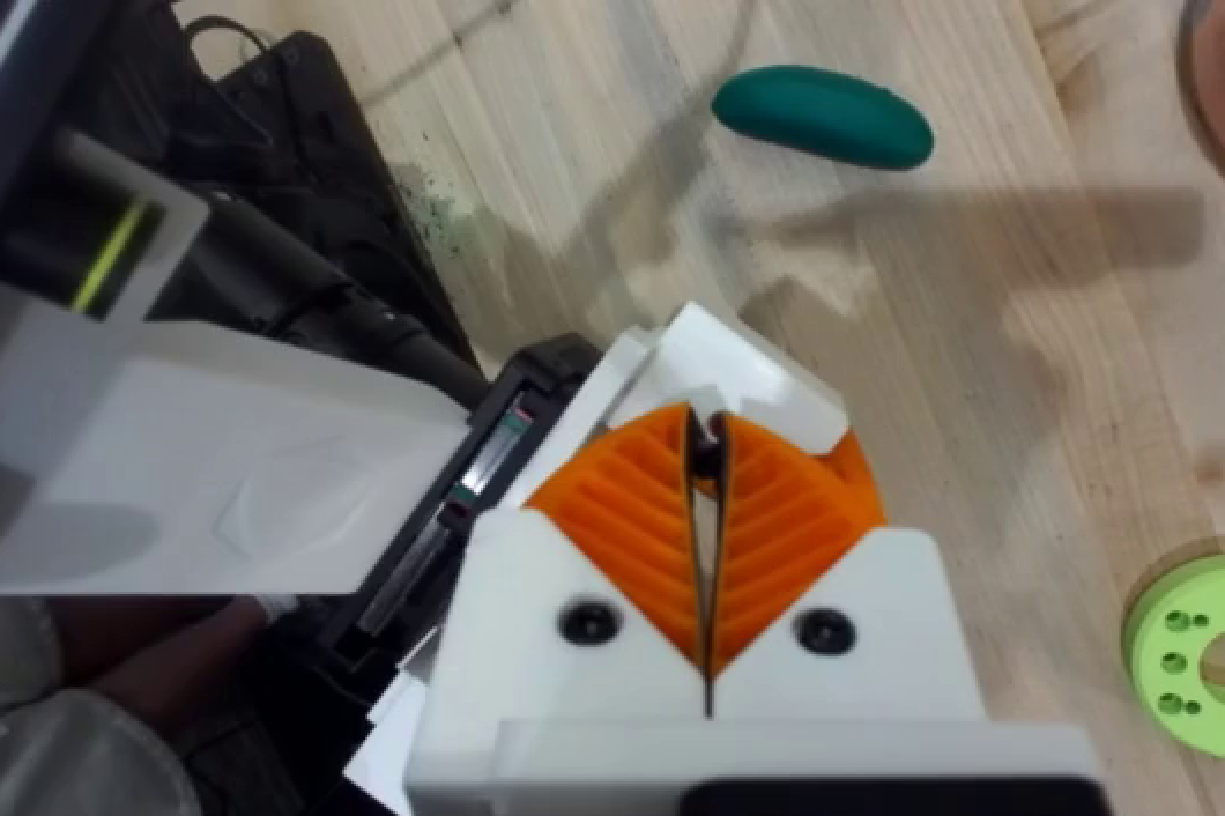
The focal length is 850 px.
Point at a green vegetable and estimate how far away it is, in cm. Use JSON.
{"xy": [821, 114], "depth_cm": 33.4}
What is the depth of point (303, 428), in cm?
18.0
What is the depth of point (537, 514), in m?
0.14
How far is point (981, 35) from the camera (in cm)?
34.1
